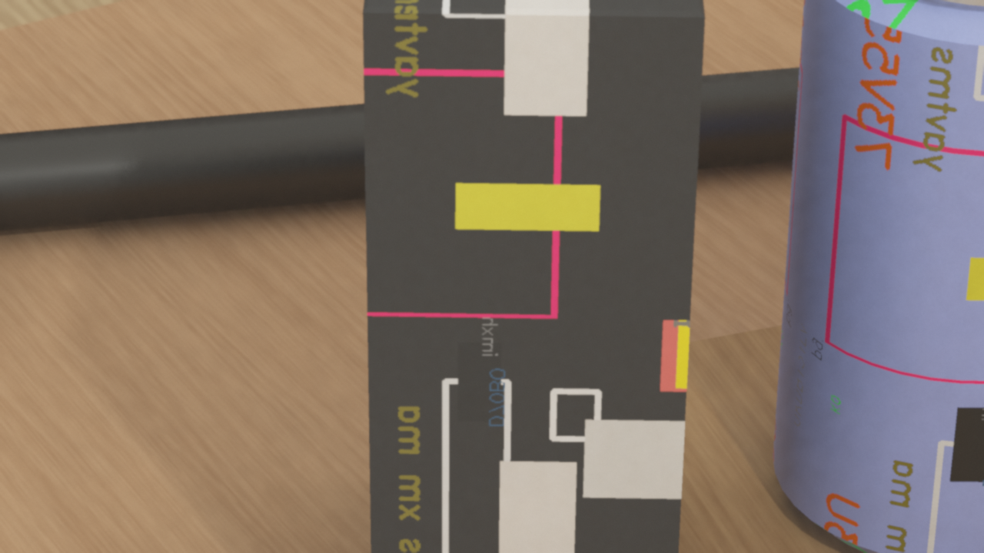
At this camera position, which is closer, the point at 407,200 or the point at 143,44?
the point at 407,200

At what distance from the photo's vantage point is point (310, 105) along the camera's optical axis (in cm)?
83.6

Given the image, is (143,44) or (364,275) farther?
(143,44)

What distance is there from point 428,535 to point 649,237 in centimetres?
7.8

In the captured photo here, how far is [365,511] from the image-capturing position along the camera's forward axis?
0.673 metres

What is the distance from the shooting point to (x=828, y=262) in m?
0.627

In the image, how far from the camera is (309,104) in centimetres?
83.7

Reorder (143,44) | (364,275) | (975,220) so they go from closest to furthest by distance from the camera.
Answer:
(975,220) < (364,275) < (143,44)

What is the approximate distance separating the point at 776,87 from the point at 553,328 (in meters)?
0.252

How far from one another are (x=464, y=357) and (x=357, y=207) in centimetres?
23.0

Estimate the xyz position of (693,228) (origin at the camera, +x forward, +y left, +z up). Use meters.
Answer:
(0.548, -0.036, 0.009)

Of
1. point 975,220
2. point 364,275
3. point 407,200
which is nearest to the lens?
point 407,200

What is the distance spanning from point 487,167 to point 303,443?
0.169m

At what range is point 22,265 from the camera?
762mm

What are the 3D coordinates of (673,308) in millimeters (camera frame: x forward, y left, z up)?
(557, -33, -6)

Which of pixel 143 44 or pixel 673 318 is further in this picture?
pixel 143 44

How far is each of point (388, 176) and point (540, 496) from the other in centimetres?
7.5

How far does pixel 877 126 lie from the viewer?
602 mm

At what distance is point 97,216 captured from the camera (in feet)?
2.525

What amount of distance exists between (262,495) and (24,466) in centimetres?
5.5

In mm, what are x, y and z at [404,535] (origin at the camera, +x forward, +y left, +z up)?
(584, 17, -50)

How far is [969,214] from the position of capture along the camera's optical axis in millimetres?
603

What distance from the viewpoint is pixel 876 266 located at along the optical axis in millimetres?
617
